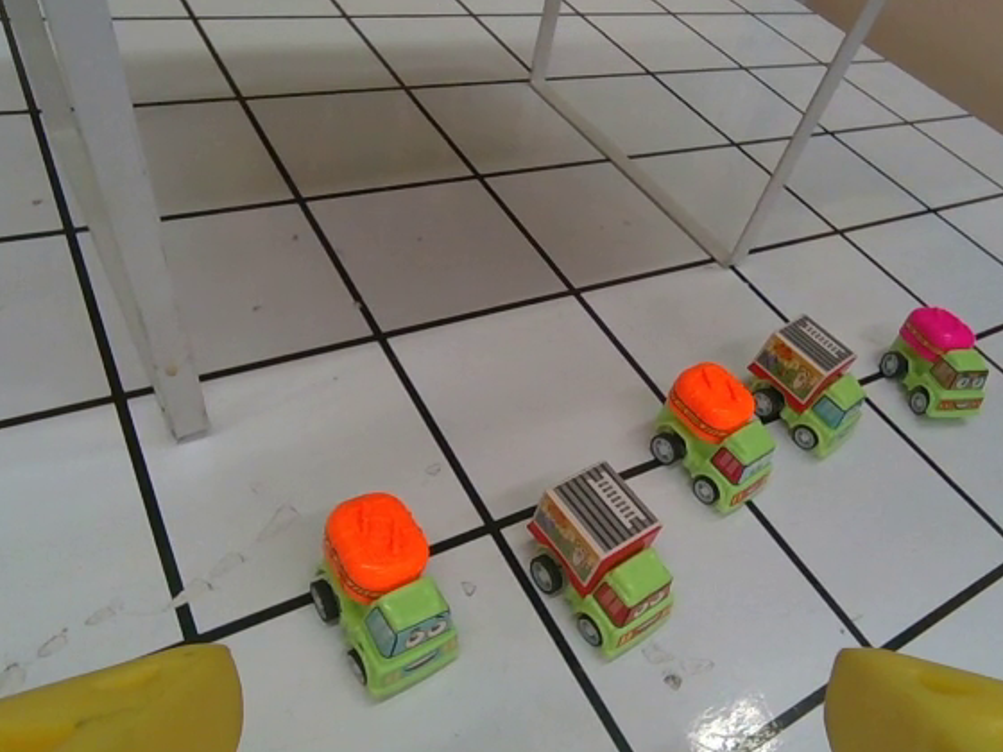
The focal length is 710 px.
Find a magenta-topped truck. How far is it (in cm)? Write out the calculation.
Pixel: (935, 355)
Opposite edges: (904, 323), (976, 415)
Size in pixels = sqrt((976 - 904)^2 + (415 - 323)^2) = 117 px
True size ≈ 5.4 cm
Distance from the camera = focal length * true size / size in pixels = 710 * 5.4 / 117 = 32.8 cm
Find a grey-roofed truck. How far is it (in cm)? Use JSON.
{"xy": [602, 554], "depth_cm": 20.8}
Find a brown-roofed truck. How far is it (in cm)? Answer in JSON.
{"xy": [808, 380], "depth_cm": 28.9}
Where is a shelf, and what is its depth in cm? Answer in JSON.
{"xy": [124, 222], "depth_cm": 17.7}
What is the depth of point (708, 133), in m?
0.485
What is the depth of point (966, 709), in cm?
7.2
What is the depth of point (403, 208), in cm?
35.8
